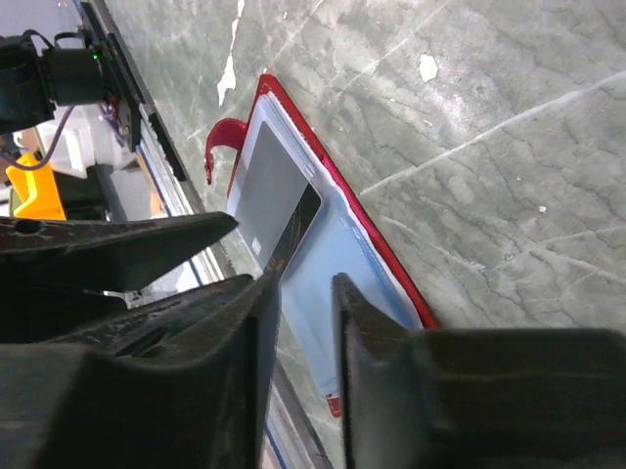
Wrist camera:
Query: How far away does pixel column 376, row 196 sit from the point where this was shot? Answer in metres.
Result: 0.155
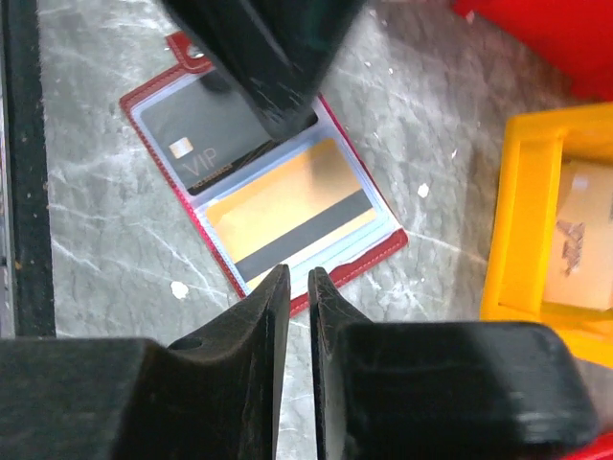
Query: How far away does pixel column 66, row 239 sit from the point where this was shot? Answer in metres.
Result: 0.218
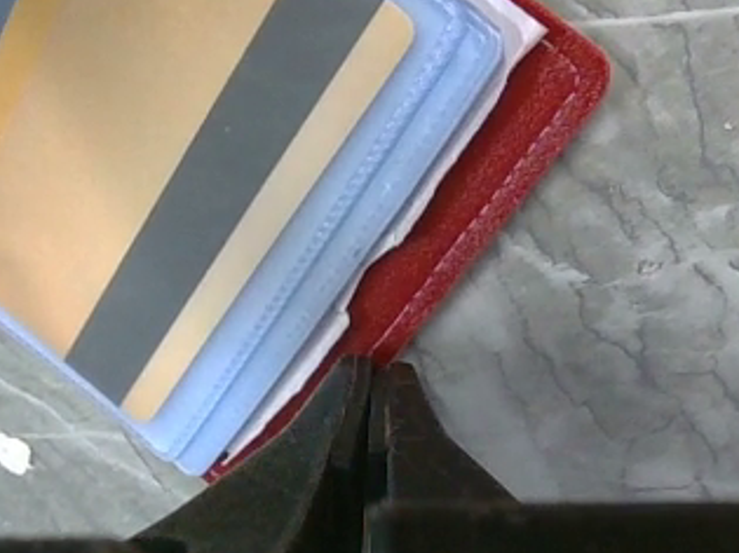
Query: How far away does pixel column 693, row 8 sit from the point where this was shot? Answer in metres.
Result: 0.123
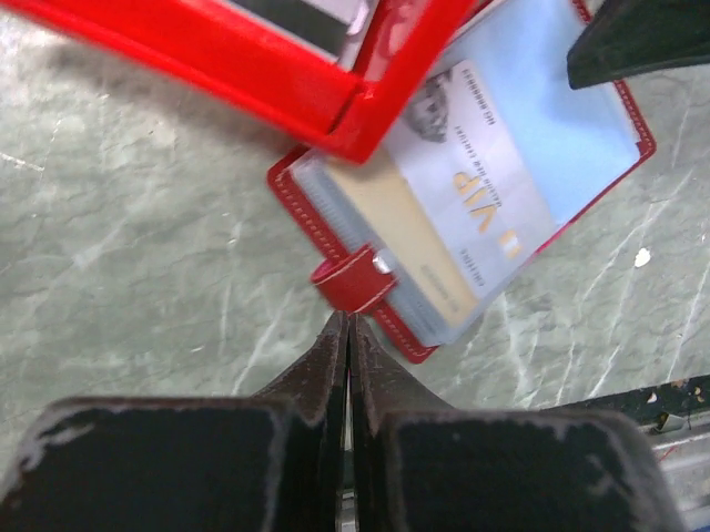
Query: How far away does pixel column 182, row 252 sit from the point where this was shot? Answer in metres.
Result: 0.163
